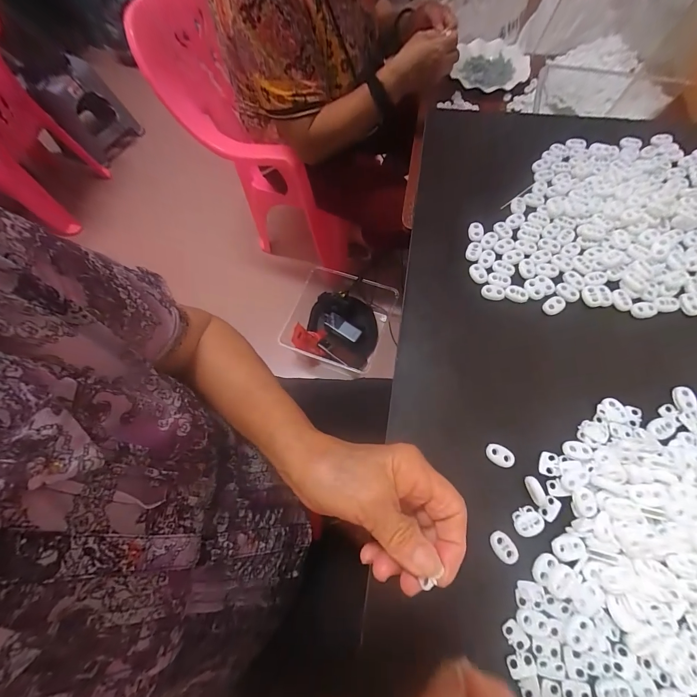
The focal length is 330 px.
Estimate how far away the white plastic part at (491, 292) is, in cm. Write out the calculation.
Opposite edges: (481, 291), (505, 294)
Actual span ≈ 2.5 cm
Apparent span = √((505 − 481)² + (294 − 291)²) = 24 px
Depth = focal length × actual span / apparent span = 330 × 2.5 / 24 = 34.4 cm
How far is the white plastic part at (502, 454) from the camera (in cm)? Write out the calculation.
Opposite edges: (486, 447), (514, 464)
Actual span ≈ 2.8 cm
Apparent span = √((514 − 486)² + (464 − 447)²) = 33 px
Depth = focal length × actual span / apparent span = 330 × 2.8 / 33 = 28.0 cm
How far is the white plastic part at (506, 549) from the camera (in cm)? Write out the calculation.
Opposite edges: (492, 532), (515, 562)
Actual span ≈ 2.9 cm
Apparent span = √((515 − 492)² + (562 − 532)²) = 38 px
Depth = focal length × actual span / apparent span = 330 × 2.9 / 38 = 25.2 cm
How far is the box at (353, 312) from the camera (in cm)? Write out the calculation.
Opposite edges: (295, 306), (396, 347)
Actual span ≈ 36.0 cm
Apparent span = √((396 − 295)² + (347 − 306)²) = 109 px
Depth = focal length × actual span / apparent span = 330 × 36.0 / 109 = 109.0 cm
